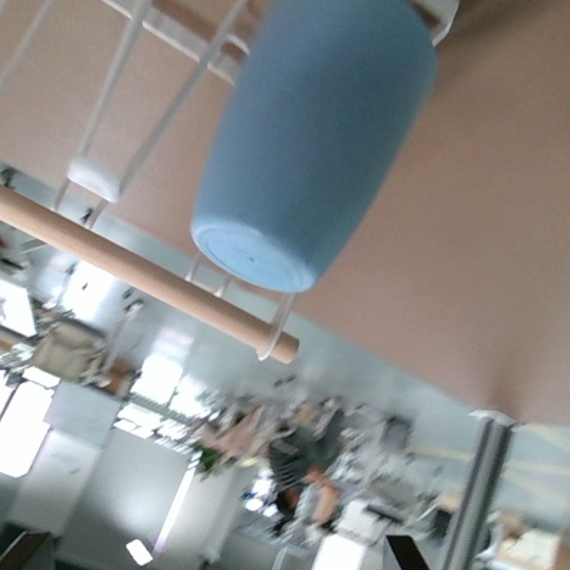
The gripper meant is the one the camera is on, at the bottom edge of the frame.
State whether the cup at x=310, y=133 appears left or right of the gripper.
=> right
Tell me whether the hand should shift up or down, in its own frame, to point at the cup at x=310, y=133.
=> up
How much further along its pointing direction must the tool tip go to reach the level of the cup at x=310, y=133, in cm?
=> 7cm
